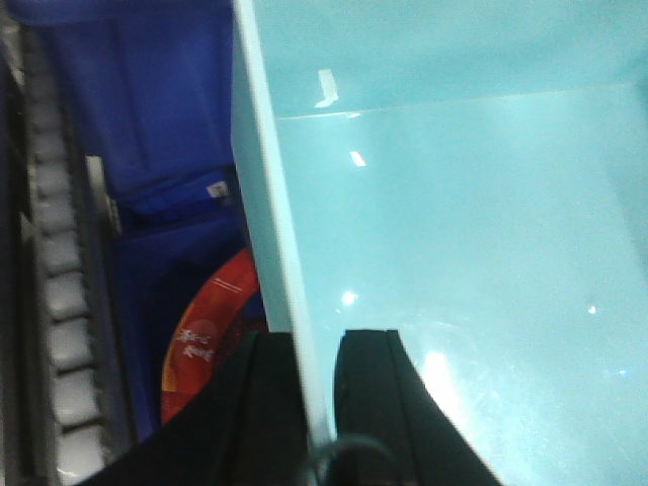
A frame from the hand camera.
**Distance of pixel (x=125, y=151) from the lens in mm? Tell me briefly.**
Somewhere near 404 mm.

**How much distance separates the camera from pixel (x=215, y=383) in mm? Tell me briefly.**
That's 89 mm.

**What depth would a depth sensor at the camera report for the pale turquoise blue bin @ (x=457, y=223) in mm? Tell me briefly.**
Roughly 239 mm.

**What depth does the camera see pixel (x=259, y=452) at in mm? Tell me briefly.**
About 74 mm.

